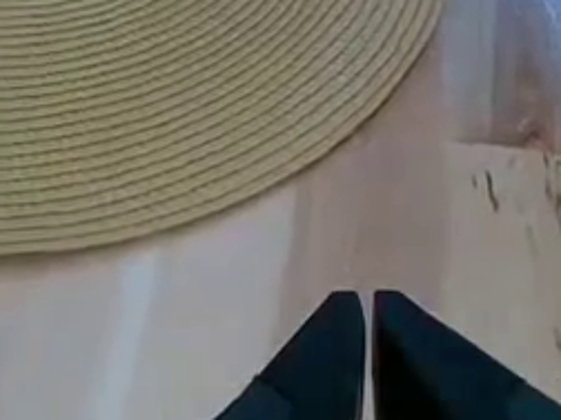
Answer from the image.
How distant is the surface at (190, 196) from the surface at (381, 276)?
6.5 cm.
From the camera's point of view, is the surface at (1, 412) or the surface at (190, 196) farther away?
The surface at (190, 196).
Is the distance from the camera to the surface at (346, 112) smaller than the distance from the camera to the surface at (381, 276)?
No.
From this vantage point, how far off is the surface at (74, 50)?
26.6 cm.
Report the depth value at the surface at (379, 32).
28.0 cm.
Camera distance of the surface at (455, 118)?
25.8 cm.
